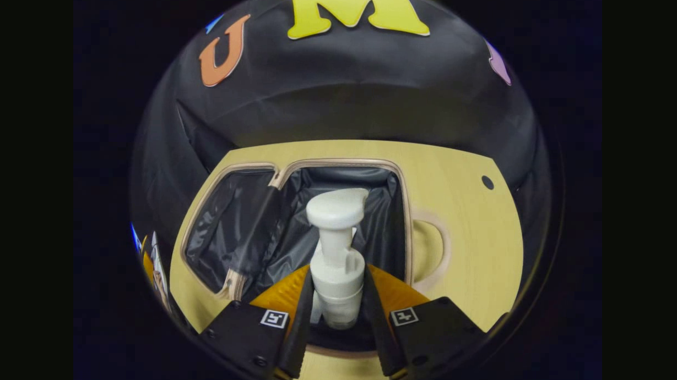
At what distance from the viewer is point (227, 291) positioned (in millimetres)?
206

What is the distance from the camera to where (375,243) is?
28.7 cm

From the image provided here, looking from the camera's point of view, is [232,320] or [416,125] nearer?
[232,320]

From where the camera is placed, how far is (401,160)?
1.507 feet

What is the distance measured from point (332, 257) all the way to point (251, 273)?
0.687 ft

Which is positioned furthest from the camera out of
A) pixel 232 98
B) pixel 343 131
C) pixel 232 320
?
pixel 343 131

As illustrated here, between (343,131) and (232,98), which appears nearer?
(232,98)

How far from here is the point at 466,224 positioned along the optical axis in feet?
0.978

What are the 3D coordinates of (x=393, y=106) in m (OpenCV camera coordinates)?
(0.171, -0.301, 0.501)

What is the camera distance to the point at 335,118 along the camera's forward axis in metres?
0.575

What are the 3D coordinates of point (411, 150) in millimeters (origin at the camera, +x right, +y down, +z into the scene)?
(210, -135, 487)

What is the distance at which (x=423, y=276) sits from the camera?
0.250 meters

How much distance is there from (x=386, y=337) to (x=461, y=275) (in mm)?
280

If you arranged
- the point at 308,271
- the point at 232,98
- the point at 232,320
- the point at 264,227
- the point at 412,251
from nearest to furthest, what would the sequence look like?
the point at 232,320 → the point at 308,271 → the point at 412,251 → the point at 264,227 → the point at 232,98

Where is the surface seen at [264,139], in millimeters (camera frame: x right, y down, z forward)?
(-269, -218, 613)

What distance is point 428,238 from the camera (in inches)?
11.67

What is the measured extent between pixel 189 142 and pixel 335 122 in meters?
0.556

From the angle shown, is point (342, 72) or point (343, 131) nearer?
point (342, 72)

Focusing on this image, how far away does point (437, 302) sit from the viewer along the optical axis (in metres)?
0.064

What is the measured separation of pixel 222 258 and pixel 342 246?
28.5 centimetres

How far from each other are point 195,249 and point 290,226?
223 mm

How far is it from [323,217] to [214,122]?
630 mm

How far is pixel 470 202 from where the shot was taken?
0.332 meters
